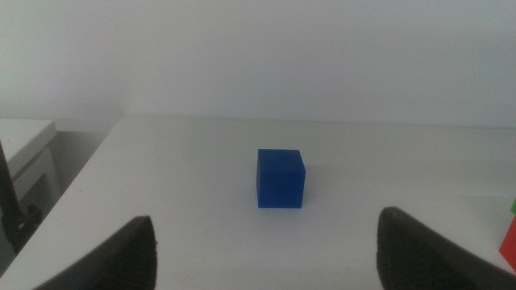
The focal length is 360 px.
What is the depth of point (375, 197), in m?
0.44
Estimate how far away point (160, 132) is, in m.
0.58
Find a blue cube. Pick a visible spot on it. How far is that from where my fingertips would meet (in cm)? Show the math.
Where the fingertips would meet: pixel (270, 239), depth: about 11.9 cm
Blue cube: pixel (280, 174), depth: about 38.8 cm
Ahead = object depth - fingertip depth = 38.8 - 11.9 = 26.9 cm
Right of the fingertips: about 2.0 cm
Down from the fingertips: about 0.0 cm
Total distance = sqrt(ahead^2 + right^2 + down^2) = sqrt(26.9^2 + 2.0^2 + 0.0^2) = 27.0 cm
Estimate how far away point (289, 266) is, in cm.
33.8
